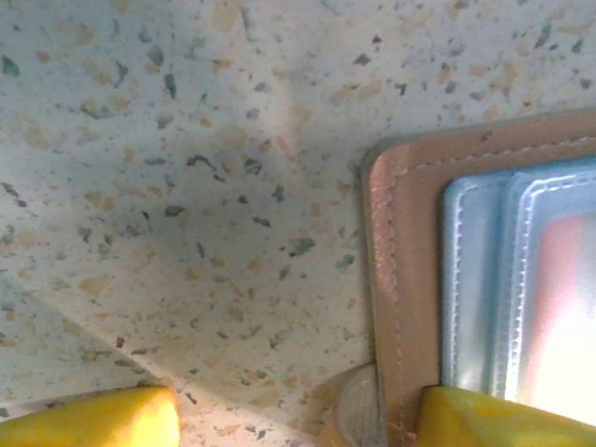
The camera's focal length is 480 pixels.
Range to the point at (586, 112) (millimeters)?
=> 73 millimeters.
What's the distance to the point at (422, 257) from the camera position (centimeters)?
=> 7.9 centimeters.
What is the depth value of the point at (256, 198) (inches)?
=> 2.9 inches.
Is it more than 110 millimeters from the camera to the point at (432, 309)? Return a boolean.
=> False
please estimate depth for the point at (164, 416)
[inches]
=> 3.4 inches.
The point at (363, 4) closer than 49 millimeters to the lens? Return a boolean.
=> False
